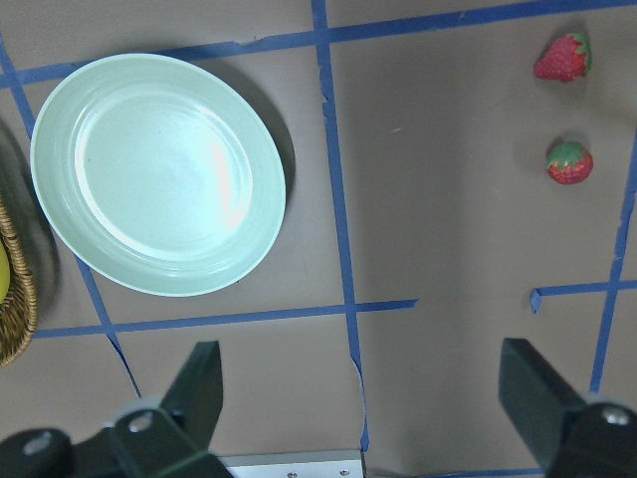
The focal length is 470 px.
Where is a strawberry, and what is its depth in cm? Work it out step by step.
Location: (567, 59)
Edge pixels: (560, 81), (567, 34)
Apparent span = sqrt((567 - 560)^2 + (81 - 34)^2) = 48 px
Actual span: about 3.0 cm
Depth = focal length * actual span / apparent span = 470 * 3.0 / 48 = 29.4 cm
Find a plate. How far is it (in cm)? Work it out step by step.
Location: (157, 171)
Edge pixels: (51, 95), (265, 255)
Apparent span = sqrt((265 - 51)^2 + (255 - 95)^2) = 267 px
Actual span: about 19.5 cm
Depth = focal length * actual span / apparent span = 470 * 19.5 / 267 = 34.3 cm
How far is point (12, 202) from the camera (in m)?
0.40
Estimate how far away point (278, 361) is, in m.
0.47
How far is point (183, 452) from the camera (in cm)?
8.4
